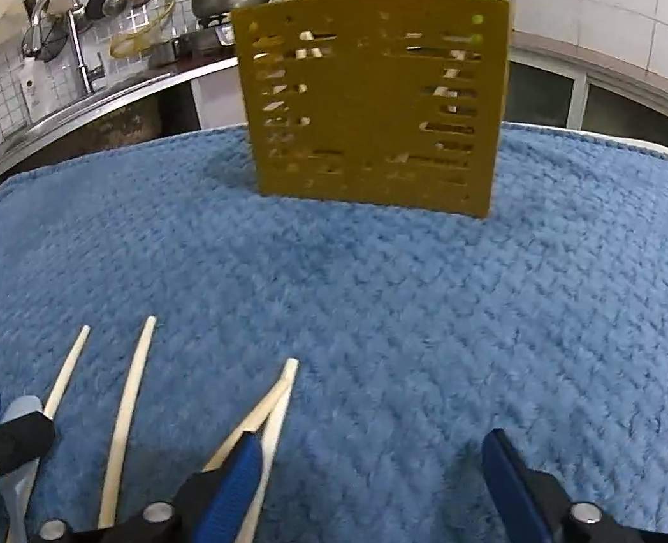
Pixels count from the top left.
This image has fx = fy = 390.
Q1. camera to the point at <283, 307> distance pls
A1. about 18.1cm

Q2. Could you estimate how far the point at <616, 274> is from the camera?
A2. about 17.7cm

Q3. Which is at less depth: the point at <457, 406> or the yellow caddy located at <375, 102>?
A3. the point at <457, 406>

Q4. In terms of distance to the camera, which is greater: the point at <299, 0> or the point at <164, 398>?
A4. the point at <299, 0>

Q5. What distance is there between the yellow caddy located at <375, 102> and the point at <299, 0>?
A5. about 7.3cm

